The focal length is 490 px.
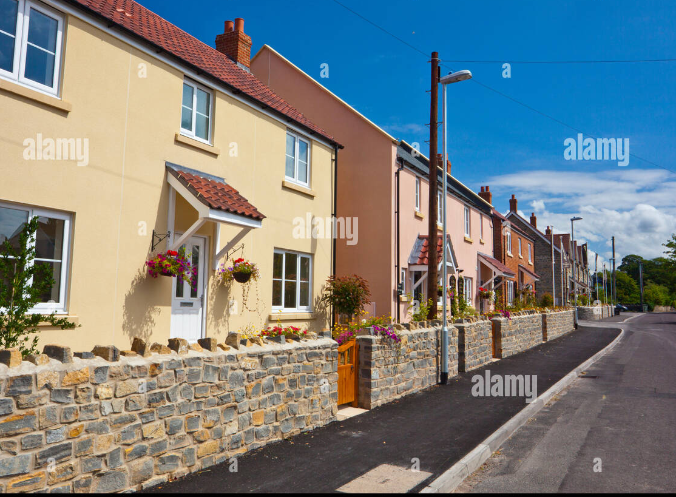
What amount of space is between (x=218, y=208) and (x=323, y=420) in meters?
4.26

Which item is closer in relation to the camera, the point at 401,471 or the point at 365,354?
the point at 401,471

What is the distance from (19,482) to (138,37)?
8.01 metres

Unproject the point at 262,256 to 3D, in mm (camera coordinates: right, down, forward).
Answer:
(-1901, 200, 12147)

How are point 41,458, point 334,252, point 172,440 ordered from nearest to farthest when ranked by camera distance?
point 41,458 < point 172,440 < point 334,252

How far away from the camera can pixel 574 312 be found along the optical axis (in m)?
33.6

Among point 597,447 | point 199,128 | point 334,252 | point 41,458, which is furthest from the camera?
point 334,252

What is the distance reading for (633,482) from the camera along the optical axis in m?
5.67

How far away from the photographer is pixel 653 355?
62.6ft

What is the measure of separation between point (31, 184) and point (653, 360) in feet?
64.3

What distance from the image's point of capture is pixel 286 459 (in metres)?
6.14

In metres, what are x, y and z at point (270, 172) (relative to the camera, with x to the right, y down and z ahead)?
(-1.77, -2.01, 12.81)

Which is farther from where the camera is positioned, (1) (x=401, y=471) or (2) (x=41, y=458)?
(1) (x=401, y=471)

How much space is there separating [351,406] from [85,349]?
4.78 meters

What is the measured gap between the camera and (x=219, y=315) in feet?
35.1

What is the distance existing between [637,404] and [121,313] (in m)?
10.3

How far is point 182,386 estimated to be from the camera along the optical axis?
5.45 metres

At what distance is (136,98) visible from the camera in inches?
360

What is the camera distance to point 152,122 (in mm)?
9422

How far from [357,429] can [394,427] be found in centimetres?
64

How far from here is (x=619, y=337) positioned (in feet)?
90.6

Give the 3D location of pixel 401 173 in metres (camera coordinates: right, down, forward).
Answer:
(2.28, -2.71, 17.67)
